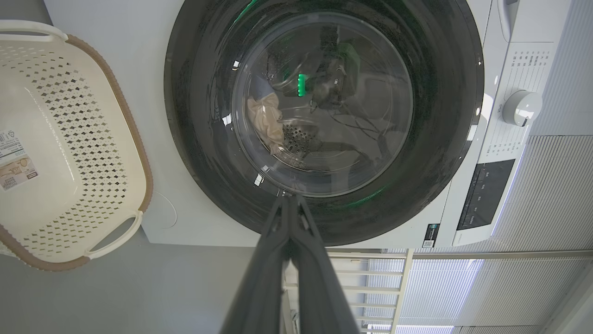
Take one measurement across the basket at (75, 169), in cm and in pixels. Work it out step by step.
Physical size ≈ 31.2 cm
Opposite edges: (75, 38), (75, 266)
Size in the image = 266 - 38 = 228 px
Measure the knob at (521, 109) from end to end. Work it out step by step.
Physical size ≈ 5.1 cm
Opposite edges: (518, 125), (526, 91)
Size in the image = √((526 - 518)² + (125 - 91)²) = 35 px
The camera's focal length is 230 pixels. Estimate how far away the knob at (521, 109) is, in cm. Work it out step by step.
Depth = focal length × physical size / size in the image = 230 × 5.1 / 35 = 33.5 cm
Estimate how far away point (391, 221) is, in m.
0.391
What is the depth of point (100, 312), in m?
0.447
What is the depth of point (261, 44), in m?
0.353
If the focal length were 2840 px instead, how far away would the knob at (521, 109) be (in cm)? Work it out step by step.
Depth = focal length × physical size / size in the image = 2840 × 5.1 / 35 = 413.8 cm
